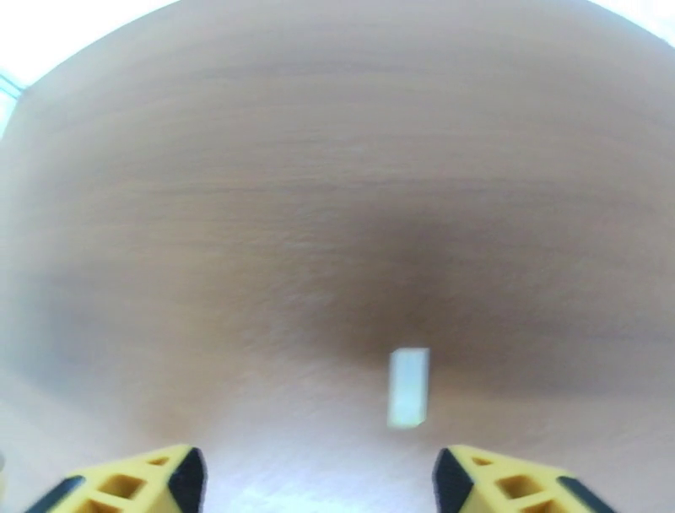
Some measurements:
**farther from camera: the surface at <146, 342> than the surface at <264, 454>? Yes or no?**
Yes.

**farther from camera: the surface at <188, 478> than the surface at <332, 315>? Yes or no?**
No.

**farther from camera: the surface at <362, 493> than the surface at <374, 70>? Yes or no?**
No.

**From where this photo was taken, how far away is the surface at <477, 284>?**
0.170 m.

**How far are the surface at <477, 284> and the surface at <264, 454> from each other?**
0.143 m.

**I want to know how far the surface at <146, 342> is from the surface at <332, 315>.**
0.121 m.

